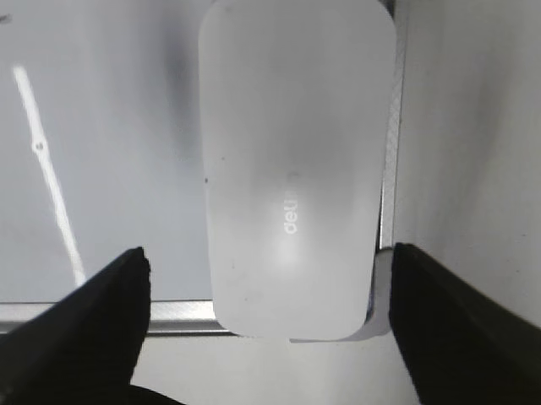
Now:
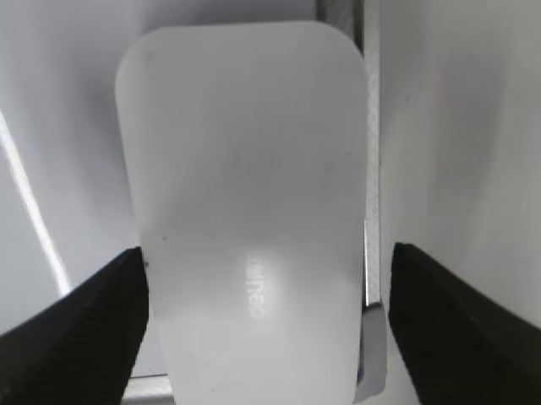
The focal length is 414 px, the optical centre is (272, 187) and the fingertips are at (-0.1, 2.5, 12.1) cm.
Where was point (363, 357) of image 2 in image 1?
[373, 296]
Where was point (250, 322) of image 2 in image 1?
[282, 241]
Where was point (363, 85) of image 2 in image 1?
[392, 43]
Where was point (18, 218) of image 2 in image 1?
[89, 148]
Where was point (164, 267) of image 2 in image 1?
[219, 184]
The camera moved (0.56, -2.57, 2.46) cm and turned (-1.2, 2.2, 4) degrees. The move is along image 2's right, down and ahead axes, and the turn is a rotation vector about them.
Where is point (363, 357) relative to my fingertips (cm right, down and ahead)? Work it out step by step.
Same point in image 1: (373, 296)
Lens distortion: small
Without the rotation = (373, 296) rotated by (1.2, -2.2, -4) degrees = (363, 279)
Shift in y = 279 − 357 = -78 px
Pixels from centre = 279 − 187 = 92 px
Depth = (focal length × move down − pixels from centre × move ahead) ÷ shift = (414 × (-2.57) − 92 × 2.46) ÷ (-78) = (-1063.98 − 226.32) ÷ (-78) = -1290.3 ÷ (-78) = 16.5 cm
Right of the camera = (x − centre x) × depth ÷ focal length = (363 − 272) × 16.5 ÷ 414 = 3.6 cm
Down from the camera = (y − centre y) × depth ÷ focal length = (357 − 187) × 16.5 ÷ 414 = 6.8 cm
From the fingertips = (right, down, depth) − fingertips = (3.6, 6.8, 16.5) − (-0.1, 2.5, 12.1) = (3.7, 4.3, 4.4) cm
Would the fingertips close on that exact spot? no
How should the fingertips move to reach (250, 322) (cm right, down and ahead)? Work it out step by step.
Same point in image 1: (282, 241)
Lens distortion: small
Without the rotation = (282, 241) rotated by (1.2, -2.2, -4) degrees = (270, 232)
Shift in y = 232 − 322 = -90 px
Pixels from centre = 232 − 187 = 45 px
Depth = (focal length × move down − pixels from centre × move ahead) ÷ shift = (414 × (-2.57) − 45 × 2.46) ÷ (-90) = (-1063.98 − 110.7) ÷ (-90) = -1174.68 ÷ (-90) = 13.1 cm
Right of the camera = (x − centre x) × depth ÷ focal length = (250 − 272) × 13.1 ÷ 414 = -0.7 cm
Down from the camera = (y − centre y) × depth ÷ focal length = (322 − 187) × 13.1 ÷ 414 = 4.3 cm
From the fingertips = (right, down, depth) − fingertips = (-0.7, 4.3, 13.1) − (-0.1, 2.5, 12.1) = (-0.6, 1.8, 1.0) cm
Would the fingertips close on that exact spot? no
